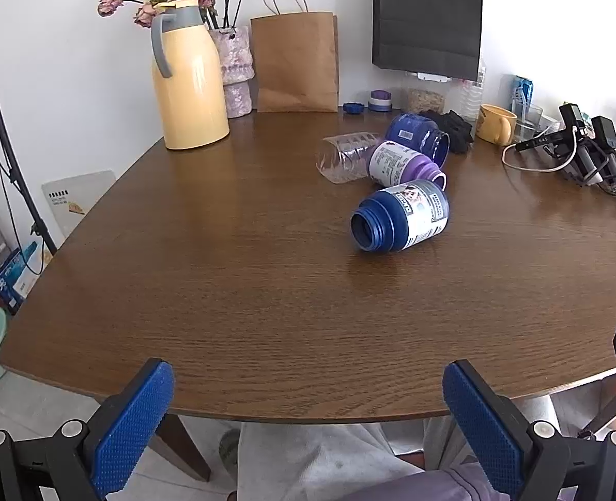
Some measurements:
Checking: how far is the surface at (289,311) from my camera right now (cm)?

26.8

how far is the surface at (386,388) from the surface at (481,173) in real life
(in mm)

432

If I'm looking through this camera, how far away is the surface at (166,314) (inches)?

10.4

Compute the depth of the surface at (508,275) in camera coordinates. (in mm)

293

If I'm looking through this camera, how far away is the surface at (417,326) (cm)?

25.1

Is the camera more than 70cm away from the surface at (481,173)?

No.

